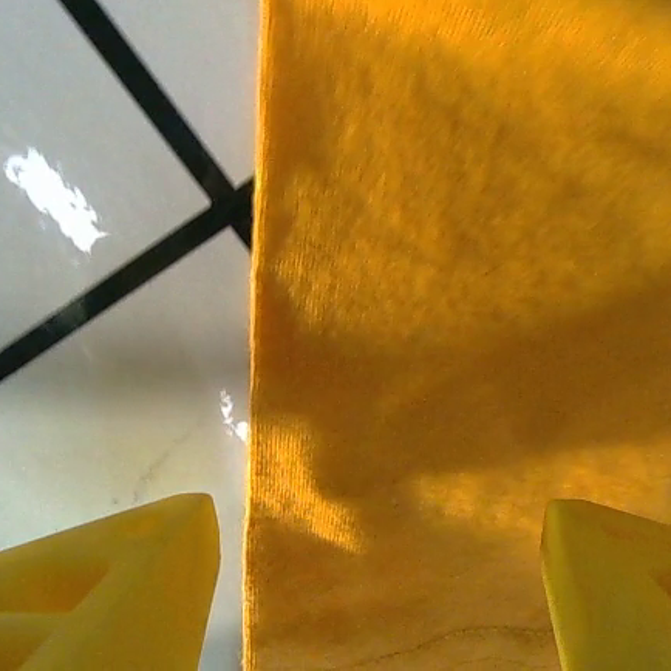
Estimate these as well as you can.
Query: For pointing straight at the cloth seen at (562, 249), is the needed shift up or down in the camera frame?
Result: up
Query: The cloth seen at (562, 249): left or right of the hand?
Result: right
